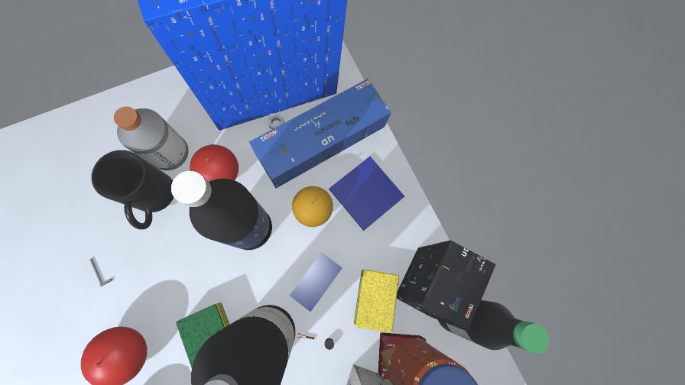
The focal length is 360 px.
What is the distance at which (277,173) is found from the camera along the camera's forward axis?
0.571 m

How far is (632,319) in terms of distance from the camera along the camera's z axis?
4.164 ft

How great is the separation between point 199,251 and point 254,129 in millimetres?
233

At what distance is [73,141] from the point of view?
24.50 inches

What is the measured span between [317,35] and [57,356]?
2.024 ft

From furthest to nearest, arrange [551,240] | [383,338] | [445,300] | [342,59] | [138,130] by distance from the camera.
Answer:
[551,240], [342,59], [383,338], [138,130], [445,300]

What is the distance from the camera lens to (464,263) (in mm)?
467

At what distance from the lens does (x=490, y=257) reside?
1280mm

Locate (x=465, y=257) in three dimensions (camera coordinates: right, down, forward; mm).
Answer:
(161, 84, 469)

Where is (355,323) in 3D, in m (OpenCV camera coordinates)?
(0.021, 0.206, 0.564)

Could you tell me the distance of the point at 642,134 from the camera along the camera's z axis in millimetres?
1432

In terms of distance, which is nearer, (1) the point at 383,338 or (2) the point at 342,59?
(1) the point at 383,338

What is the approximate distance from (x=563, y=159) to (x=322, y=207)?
121.2 centimetres

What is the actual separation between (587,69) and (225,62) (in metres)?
1.575

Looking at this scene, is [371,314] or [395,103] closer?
[371,314]

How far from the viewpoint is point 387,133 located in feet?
2.190

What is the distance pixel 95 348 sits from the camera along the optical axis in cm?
49.2
